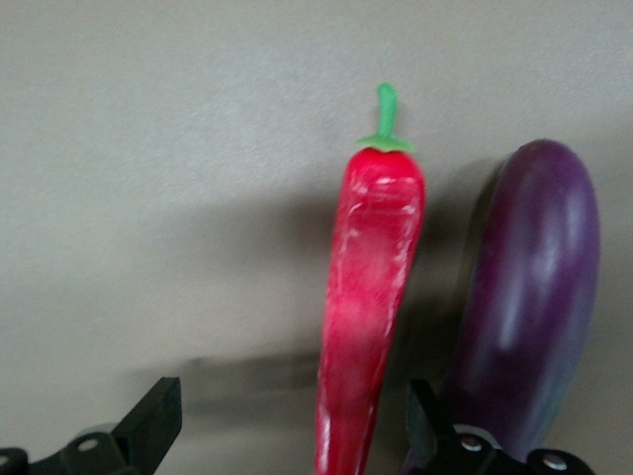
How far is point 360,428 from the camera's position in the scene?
14.4 centimetres

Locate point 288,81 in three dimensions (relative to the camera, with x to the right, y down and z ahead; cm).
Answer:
(-1.2, -6.1, 14.5)

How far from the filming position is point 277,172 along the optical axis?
0.150m

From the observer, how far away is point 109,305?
6.22 inches

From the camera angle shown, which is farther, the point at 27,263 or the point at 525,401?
the point at 27,263

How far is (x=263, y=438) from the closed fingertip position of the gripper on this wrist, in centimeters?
2.9

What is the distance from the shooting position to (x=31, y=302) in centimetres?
15.8

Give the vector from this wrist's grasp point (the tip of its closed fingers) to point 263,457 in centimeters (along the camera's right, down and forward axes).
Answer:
(-1.5, 3.4, 0.5)

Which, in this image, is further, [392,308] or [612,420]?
[612,420]

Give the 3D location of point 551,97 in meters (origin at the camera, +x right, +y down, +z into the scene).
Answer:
(0.089, -0.056, 0.146)

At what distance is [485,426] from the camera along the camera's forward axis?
133mm

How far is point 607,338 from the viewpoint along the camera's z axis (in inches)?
6.37

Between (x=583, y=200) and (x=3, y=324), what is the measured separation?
0.226m

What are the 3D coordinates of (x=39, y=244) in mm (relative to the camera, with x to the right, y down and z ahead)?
(-114, 1, 154)

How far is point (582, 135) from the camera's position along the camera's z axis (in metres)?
0.149

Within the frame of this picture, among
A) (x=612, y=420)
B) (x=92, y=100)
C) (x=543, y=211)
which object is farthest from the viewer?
(x=612, y=420)

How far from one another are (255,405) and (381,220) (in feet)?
0.324

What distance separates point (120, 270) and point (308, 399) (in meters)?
0.096

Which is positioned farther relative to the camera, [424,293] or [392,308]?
[424,293]

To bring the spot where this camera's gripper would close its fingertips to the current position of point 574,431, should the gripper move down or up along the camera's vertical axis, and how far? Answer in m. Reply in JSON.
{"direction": "down", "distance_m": 0.022}

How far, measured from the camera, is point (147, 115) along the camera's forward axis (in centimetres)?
14.6

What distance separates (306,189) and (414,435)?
0.099m

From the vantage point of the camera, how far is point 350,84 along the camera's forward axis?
0.145 m

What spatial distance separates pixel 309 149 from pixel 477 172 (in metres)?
0.067

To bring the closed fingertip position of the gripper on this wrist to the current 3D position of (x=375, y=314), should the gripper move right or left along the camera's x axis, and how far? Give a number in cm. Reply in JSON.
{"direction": "right", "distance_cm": 3.0}

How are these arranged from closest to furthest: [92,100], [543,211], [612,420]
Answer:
[543,211] → [92,100] → [612,420]

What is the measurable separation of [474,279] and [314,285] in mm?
62
